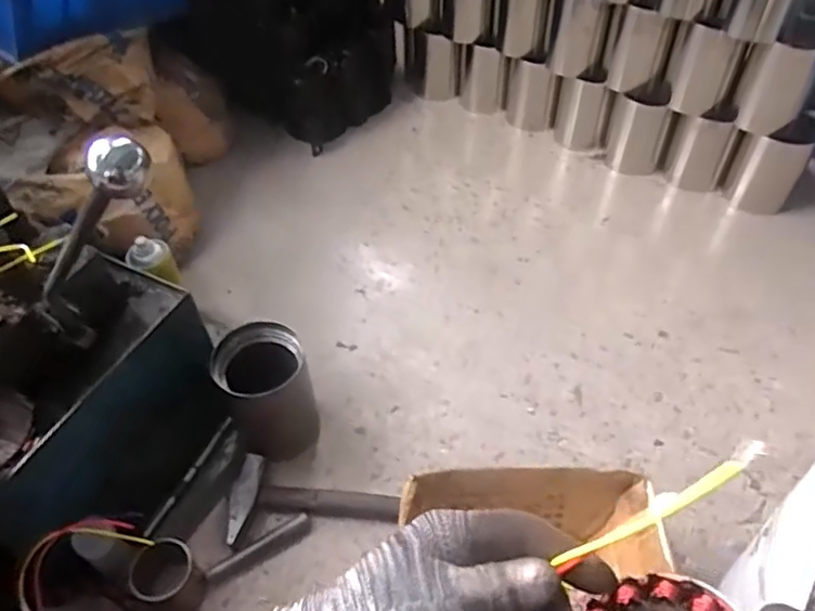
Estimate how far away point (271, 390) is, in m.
0.861
